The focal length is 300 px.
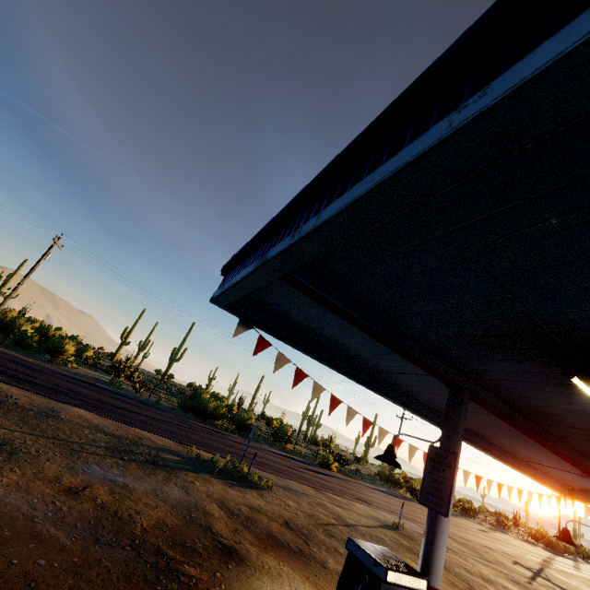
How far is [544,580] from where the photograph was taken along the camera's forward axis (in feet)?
54.4

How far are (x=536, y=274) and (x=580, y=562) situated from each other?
66446 mm

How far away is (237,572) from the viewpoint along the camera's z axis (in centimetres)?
516

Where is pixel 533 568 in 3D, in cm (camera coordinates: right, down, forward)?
(1531, 1756, 1895)

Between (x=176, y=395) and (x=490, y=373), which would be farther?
(x=176, y=395)

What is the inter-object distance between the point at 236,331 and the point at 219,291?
2.82 ft

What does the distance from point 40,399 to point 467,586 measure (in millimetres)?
15731

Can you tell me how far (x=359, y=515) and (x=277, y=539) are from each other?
7.67m

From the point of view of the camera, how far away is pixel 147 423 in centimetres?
1299

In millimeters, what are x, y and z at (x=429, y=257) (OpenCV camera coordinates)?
(1170, -326, 2572)

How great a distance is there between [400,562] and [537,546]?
56.3 m

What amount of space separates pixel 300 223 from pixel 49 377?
16872 millimetres

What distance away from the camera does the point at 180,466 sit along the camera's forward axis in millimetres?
9305

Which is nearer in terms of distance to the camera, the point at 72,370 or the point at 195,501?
the point at 195,501

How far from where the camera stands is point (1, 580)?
127 inches

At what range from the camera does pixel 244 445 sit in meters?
18.7

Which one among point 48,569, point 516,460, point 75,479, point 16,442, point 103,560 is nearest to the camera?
point 48,569

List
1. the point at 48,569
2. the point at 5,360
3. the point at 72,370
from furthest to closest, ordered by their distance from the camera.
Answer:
1. the point at 72,370
2. the point at 5,360
3. the point at 48,569

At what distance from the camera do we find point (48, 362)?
1902 cm

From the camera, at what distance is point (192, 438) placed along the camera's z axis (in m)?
13.8

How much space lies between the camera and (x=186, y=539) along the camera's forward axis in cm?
548

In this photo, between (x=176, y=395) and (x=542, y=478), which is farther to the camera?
(x=176, y=395)

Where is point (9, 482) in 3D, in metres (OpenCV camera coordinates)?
(-4.78, 3.14, 4.94)
